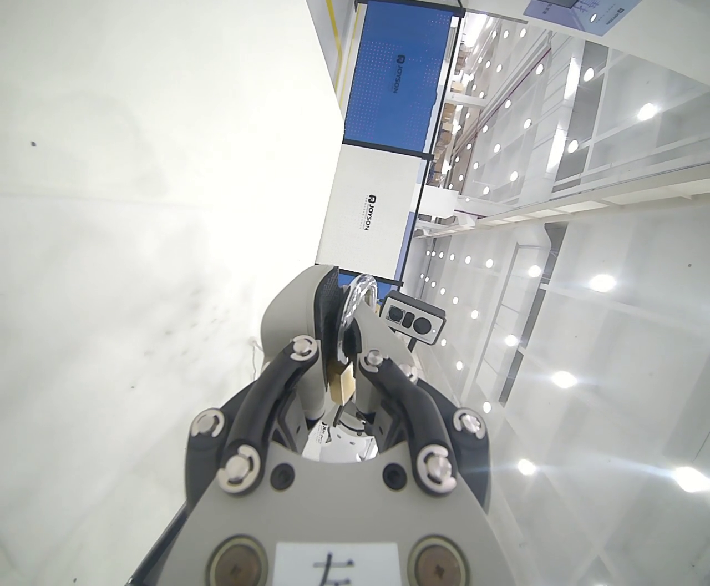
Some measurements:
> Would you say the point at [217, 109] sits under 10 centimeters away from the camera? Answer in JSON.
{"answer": false}
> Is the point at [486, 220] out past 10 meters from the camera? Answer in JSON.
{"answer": false}
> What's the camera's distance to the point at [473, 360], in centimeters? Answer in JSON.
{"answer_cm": 808.8}
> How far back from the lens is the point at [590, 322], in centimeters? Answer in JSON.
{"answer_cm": 556.2}
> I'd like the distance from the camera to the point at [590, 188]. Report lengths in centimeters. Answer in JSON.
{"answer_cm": 567.3}
